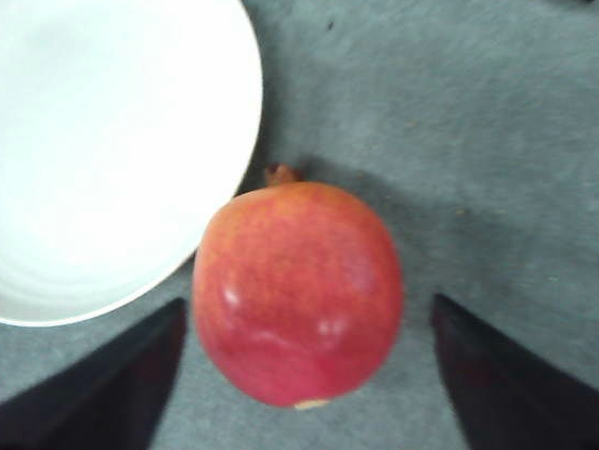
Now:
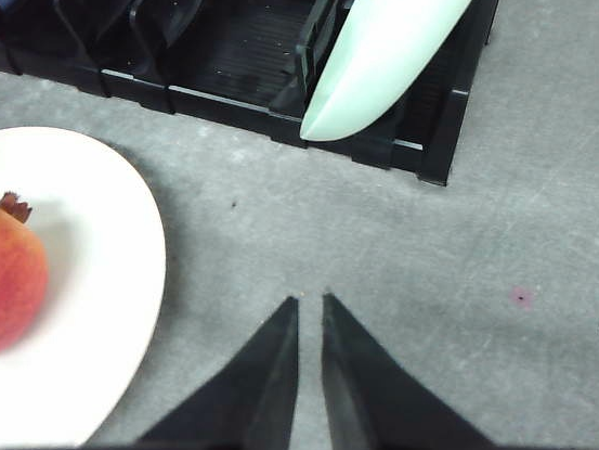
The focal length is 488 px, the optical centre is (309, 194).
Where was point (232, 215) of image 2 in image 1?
[329, 37]
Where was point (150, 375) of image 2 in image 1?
hidden
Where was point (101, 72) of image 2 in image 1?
out of view
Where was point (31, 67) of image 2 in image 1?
out of view
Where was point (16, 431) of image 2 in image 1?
[118, 248]
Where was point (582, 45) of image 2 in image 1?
out of view
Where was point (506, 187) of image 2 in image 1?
out of view
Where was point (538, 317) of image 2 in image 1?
out of view
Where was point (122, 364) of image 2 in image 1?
[221, 188]
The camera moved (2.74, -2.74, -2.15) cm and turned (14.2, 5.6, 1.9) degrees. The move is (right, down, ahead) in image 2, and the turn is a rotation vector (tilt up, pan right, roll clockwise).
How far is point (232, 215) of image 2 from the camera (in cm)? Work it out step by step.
In image 1: (329, 37)
Lens distortion: small
With the camera's turn undone = (329, 37) rotated by (-14.2, -5.6, -1.9) degrees = (278, 163)
Shift in y = 163 − 215 = -52 px
Pixels from centre = 163 − 194 = -31 px
Depth = (focal length × move down − pixels from centre × move ahead) ÷ shift = (488 × (-2.74) − (-31) × (-2.15)) ÷ (-52) = (-1337.12 − 66.65) ÷ (-52) = -1403.77 ÷ (-52) = 27.0 cm
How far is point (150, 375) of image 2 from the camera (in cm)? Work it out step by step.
In image 1: hidden, so can't triangulate
Depth by eye ≈ 24.4 cm
